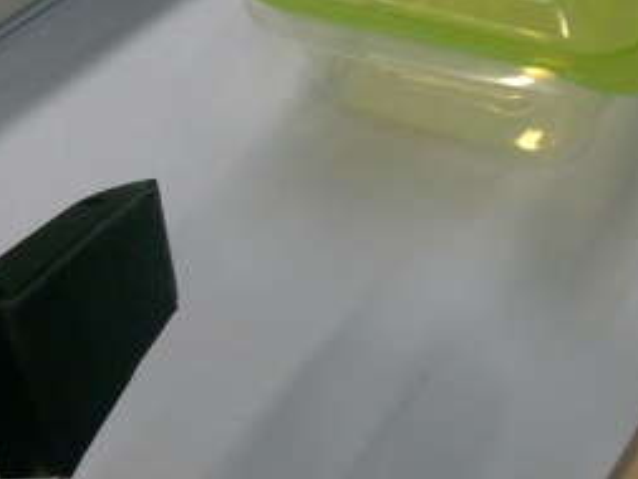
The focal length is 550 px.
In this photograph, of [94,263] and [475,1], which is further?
[475,1]

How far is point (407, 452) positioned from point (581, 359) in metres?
0.048

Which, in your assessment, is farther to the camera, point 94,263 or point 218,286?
point 218,286

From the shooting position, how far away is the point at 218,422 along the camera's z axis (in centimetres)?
13.8

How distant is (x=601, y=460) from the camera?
118 mm

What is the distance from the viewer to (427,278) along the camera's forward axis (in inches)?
5.74

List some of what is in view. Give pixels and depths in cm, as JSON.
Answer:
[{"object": "box", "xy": [493, 11], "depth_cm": 18.6}]

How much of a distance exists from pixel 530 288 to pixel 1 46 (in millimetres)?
212

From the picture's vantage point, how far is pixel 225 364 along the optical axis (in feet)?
0.474

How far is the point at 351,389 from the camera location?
136 mm

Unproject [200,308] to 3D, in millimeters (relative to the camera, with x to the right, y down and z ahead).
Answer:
(-31, 19, 153)

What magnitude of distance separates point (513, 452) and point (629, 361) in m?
0.037

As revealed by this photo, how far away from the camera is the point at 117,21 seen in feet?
0.712

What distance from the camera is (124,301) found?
0.293 ft

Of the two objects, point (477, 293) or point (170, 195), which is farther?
point (170, 195)

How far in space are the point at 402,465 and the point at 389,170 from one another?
8.2 cm

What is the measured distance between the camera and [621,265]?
0.137 metres

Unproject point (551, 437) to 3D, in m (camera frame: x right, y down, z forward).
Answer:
(0.053, 0.046, 0.122)
